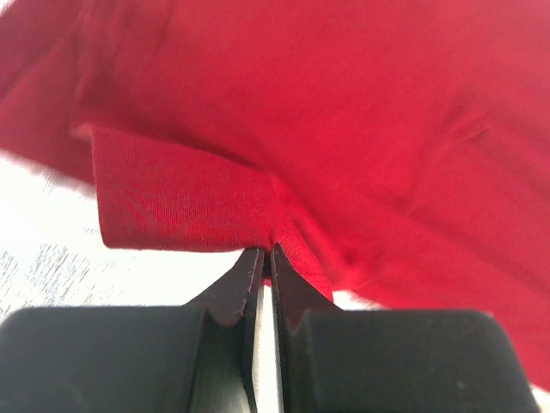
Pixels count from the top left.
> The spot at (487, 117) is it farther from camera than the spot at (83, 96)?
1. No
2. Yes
2
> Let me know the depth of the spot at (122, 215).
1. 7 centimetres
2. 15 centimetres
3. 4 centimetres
2
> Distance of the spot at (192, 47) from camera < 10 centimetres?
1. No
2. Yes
1
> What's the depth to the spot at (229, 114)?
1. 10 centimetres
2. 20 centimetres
2
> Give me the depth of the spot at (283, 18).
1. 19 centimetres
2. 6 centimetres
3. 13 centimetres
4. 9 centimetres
1
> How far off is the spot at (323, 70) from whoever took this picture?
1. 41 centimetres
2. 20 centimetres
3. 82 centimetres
2
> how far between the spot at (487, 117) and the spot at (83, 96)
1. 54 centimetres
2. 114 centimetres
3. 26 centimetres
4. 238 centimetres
3
